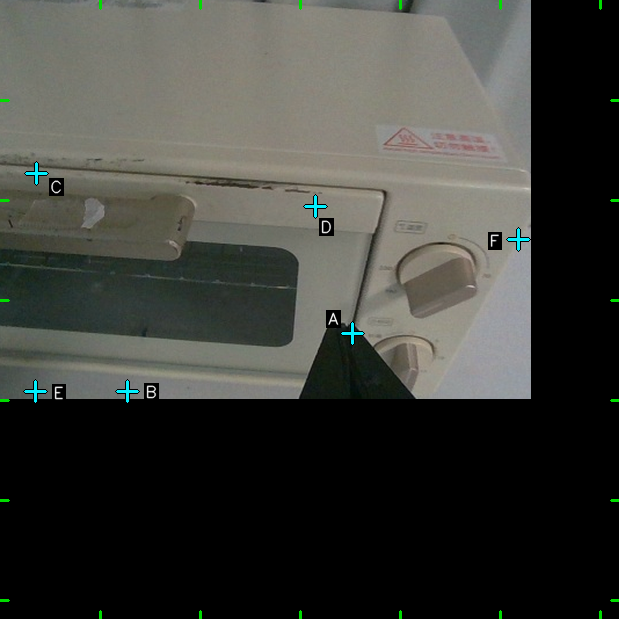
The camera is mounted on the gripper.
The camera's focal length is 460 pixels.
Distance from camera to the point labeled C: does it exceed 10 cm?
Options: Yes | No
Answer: Yes
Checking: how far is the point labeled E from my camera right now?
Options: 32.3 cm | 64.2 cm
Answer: 32.3 cm
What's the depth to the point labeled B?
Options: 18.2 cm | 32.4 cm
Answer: 32.4 cm
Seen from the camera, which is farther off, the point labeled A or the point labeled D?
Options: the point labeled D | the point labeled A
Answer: the point labeled D
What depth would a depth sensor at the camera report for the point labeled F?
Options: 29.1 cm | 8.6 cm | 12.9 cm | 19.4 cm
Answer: 19.4 cm
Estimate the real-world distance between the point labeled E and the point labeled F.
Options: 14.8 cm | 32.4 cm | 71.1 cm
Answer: 32.4 cm
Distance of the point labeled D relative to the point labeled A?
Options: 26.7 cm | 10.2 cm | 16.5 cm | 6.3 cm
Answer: 10.2 cm
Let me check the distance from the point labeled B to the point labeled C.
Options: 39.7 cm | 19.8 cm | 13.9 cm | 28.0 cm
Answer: 19.8 cm
